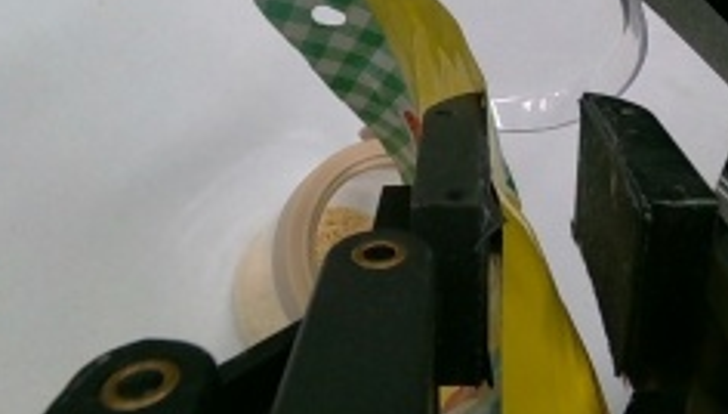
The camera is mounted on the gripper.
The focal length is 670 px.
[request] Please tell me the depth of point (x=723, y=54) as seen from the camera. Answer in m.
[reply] 1.367
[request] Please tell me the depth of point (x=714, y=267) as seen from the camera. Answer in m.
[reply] 0.071
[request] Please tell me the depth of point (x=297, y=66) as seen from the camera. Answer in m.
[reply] 0.333
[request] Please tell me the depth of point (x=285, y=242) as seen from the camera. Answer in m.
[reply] 0.215
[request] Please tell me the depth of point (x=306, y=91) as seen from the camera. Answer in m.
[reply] 0.331
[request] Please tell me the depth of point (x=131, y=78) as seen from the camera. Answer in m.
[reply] 0.304
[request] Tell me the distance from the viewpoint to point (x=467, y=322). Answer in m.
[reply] 0.081
